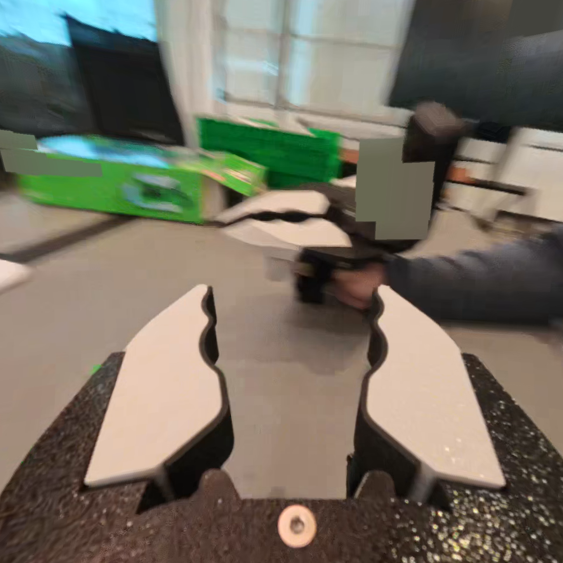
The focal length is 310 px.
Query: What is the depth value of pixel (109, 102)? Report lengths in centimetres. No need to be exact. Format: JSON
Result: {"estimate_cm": 122}
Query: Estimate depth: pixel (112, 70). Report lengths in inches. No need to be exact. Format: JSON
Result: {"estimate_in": 49}
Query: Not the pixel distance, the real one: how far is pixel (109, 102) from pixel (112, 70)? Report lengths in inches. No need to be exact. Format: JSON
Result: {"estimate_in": 5}
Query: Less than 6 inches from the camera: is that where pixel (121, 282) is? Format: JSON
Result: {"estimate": false}
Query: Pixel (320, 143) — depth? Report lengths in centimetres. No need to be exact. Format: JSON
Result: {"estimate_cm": 61}
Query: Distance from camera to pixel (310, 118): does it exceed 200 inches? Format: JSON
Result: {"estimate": false}
